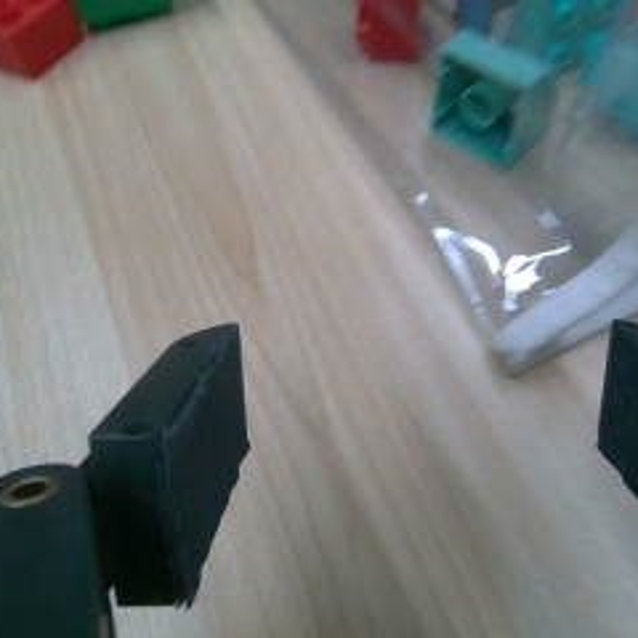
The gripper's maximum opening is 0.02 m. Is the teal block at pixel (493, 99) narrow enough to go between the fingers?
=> no
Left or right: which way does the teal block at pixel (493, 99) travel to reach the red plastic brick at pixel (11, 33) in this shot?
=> left
